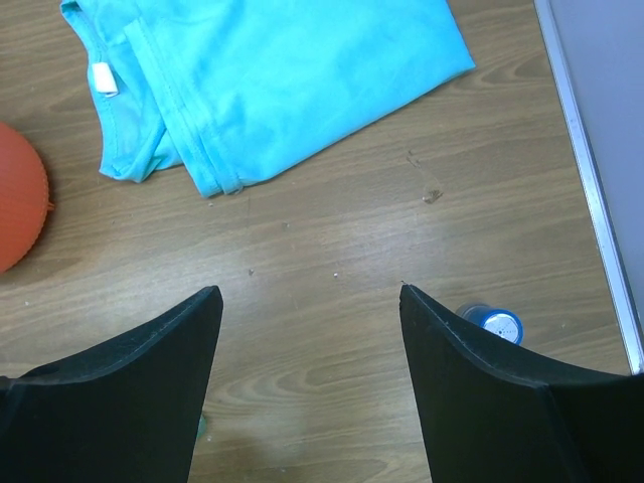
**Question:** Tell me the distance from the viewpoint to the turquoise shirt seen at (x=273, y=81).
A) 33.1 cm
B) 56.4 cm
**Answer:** A)

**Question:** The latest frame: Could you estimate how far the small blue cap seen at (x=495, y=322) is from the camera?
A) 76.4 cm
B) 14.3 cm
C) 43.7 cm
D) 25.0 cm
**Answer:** D)

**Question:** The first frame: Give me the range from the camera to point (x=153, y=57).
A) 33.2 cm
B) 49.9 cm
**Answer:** A)

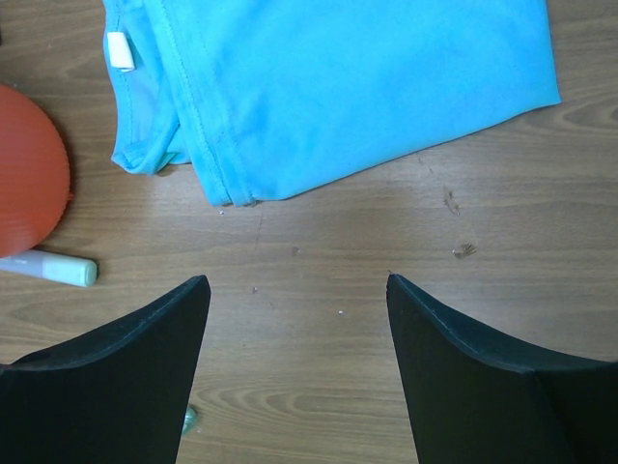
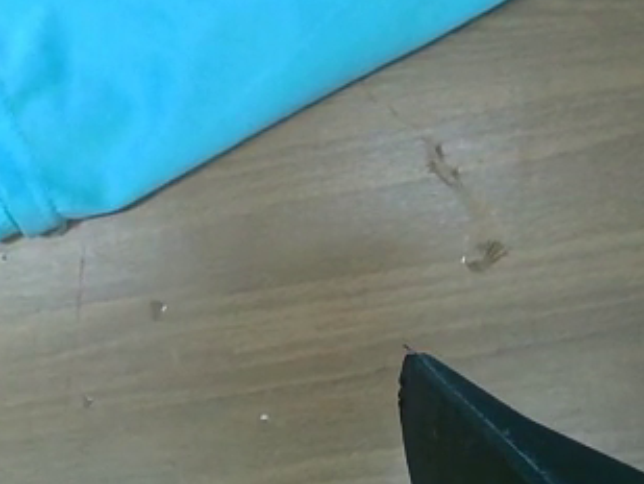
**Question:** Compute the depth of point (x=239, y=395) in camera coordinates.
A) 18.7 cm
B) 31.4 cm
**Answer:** B)

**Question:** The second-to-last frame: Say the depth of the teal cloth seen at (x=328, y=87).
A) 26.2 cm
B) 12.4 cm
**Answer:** A)

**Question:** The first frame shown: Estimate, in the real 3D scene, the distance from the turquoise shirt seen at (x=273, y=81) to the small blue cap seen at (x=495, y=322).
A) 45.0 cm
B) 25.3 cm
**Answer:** B)

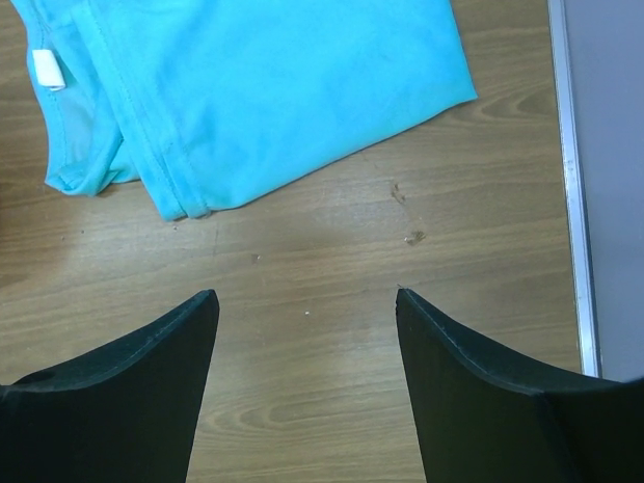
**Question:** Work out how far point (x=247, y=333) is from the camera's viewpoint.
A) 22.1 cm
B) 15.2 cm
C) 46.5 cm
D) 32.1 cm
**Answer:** D)

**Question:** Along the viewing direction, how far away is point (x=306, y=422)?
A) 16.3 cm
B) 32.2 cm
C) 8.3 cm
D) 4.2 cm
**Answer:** B)

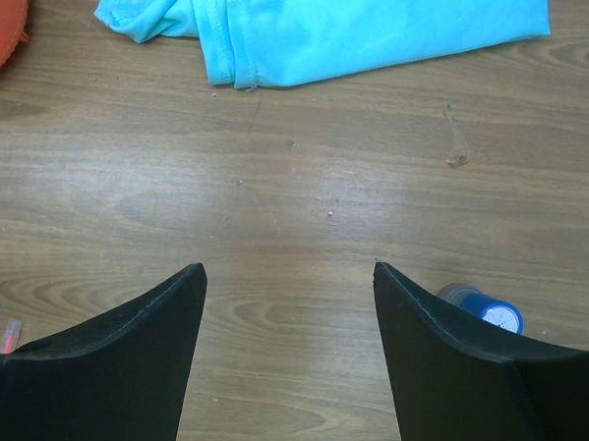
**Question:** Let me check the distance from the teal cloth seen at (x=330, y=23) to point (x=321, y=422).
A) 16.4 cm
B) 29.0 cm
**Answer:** B)

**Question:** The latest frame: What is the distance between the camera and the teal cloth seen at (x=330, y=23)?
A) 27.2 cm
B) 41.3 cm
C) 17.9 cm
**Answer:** A)

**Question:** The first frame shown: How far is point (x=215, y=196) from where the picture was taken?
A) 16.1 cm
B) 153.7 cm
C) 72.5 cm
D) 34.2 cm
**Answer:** D)

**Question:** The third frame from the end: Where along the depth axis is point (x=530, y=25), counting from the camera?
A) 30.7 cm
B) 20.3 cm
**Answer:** A)

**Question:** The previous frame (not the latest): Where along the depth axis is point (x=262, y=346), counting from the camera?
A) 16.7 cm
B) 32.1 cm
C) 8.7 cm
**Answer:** B)

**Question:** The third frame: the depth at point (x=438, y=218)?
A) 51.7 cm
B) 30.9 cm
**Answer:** B)

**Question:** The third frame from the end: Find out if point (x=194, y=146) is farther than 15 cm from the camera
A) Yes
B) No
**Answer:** A)

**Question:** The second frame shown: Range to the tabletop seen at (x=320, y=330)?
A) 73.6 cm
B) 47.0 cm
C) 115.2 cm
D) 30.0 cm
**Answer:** D)

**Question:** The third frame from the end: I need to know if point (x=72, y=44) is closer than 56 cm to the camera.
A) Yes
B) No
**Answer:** A)

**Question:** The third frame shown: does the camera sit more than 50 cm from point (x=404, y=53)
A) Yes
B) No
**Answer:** B)

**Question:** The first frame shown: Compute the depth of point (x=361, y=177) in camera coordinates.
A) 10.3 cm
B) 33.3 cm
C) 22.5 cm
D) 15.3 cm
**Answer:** B)

